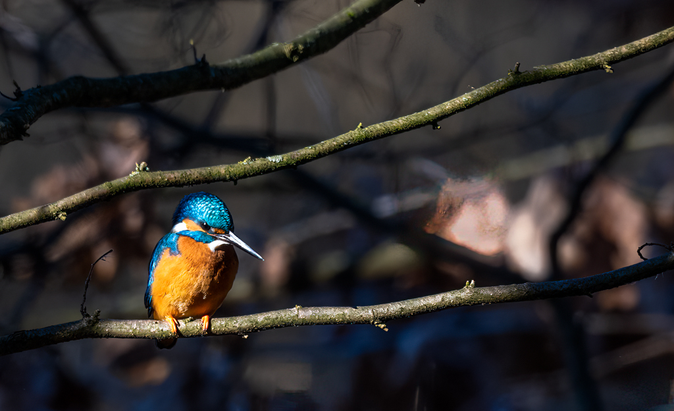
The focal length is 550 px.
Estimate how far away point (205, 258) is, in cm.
41.1
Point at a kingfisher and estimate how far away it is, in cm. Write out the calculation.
Position in the image: (193, 265)
Opposite edges: (164, 347), (216, 197)
Span in the image = √((216 − 164)² + (347 − 197)²) = 159 px
Actual span ≈ 12.0 cm
Depth = focal length × actual span ÷ span in the image = 550 × 12.0 ÷ 159 = 41.5 cm
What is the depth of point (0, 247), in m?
0.559
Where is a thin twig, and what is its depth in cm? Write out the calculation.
Position in the image: (87, 285)
Opposite edges: (82, 318), (108, 251)
Span in the image = √((108 − 82)² + (318 − 251)²) = 72 px
Actual span ≈ 4.8 cm
Depth = focal length × actual span ÷ span in the image = 550 × 4.8 ÷ 72 = 36.7 cm
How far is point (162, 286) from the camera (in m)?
0.418
